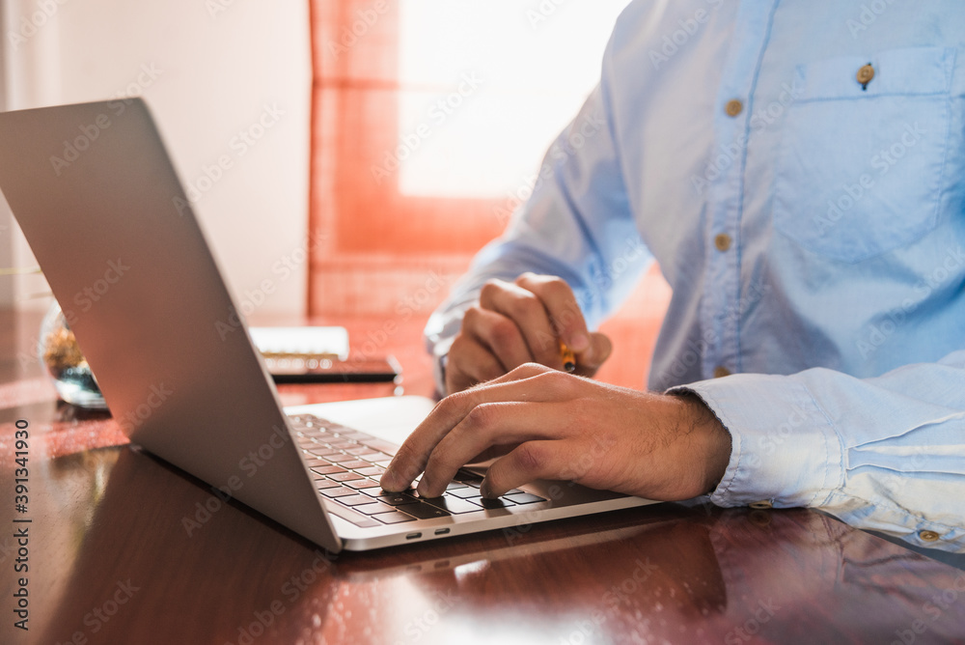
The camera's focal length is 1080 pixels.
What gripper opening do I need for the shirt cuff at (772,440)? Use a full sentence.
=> The real-world width of the shirt cuff at (772,440) is close to 7.7 centimeters.
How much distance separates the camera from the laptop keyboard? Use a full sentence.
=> As far as I can tell, the laptop keyboard is 59.4 centimeters from the camera.
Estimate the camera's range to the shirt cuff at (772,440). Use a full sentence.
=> In this image, the depth of the shirt cuff at (772,440) is roughly 58.4 centimeters.
